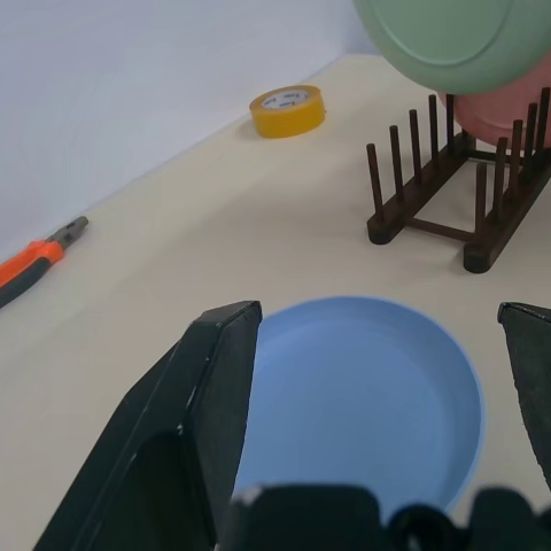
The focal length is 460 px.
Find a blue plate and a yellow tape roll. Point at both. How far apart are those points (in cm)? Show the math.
Blue plate: pixel (366, 398), depth ≈ 28.9 cm
Yellow tape roll: pixel (288, 111), depth ≈ 62.2 cm
Gap in the image plane ≈ 32.1 cm
Depth gap = 62.2 − 28.9 = 33.3 cm
Straight-line distance = √(gap in the image plane² + depth gap²) = √(32.1² + 33.3²) = 46.3 cm
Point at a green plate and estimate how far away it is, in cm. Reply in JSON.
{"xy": [456, 46], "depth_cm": 32.0}
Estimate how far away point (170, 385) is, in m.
0.07
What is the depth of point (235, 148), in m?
0.63
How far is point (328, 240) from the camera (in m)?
0.43
